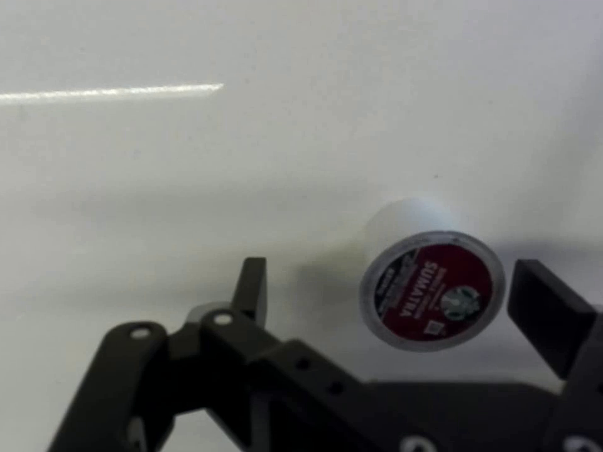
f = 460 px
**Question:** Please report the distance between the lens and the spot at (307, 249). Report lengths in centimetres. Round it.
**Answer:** about 21 cm

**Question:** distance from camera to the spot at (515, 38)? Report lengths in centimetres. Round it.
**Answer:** about 17 cm

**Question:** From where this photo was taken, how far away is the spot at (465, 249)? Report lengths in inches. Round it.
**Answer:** about 6 in

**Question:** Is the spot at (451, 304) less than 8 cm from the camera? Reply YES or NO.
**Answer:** NO

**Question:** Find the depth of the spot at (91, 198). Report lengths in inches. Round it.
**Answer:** about 8 in

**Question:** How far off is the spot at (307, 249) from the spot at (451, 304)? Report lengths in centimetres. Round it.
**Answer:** about 7 cm

